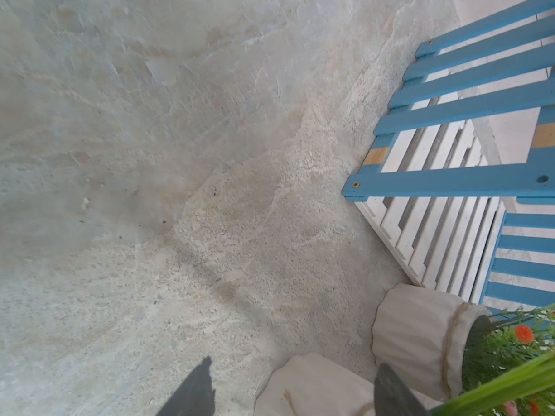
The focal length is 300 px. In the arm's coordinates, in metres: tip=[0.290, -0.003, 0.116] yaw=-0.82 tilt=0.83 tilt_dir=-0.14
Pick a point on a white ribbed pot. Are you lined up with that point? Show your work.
White ribbed pot: pixel (310, 410)
Spot straight below the gripper: (180, 291)
Gap right in the image ~ 0.060 m
Gap up in the image ~ -0.067 m
Image right, in the arm's axes = (cos(yaw), sin(yaw)) = (cos(-0.82), sin(-0.82)) = (0.682, -0.731)
Image up, in the arm's axes = (-sin(yaw), cos(yaw)) = (0.731, 0.682)
Move = gap right * image right + gap up * image up = 0.060 * (0.682, -0.731) + (-0.067) * (0.731, 0.682) = (-0.008, -0.090) m
Goal = tip + move = (0.290, -0.003) + (-0.008, -0.090) = (0.282, -0.093) m
Length of the move = sqrt((-0.008)**2 + (-0.090)**2) = 0.090 m
Lined up (within 0.02 m)? 0.090 >= 0.02, so no
